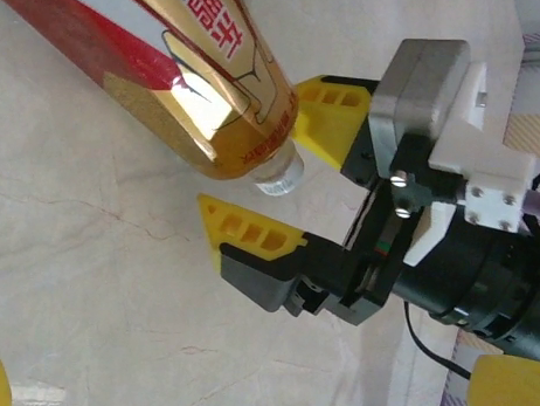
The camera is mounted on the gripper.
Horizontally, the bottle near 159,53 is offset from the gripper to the left.
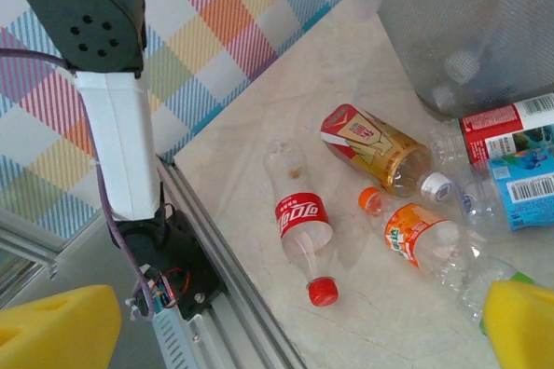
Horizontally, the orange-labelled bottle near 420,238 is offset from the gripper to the right.
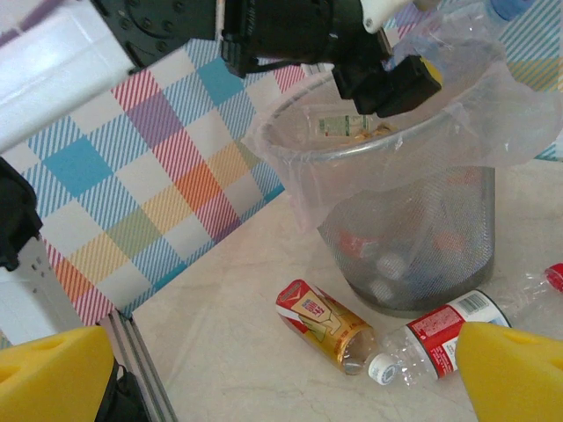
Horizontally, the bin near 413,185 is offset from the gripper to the right.
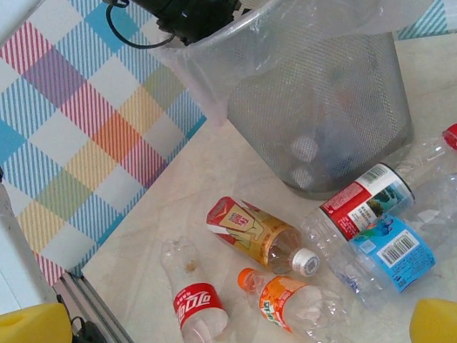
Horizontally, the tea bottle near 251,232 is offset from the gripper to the right.
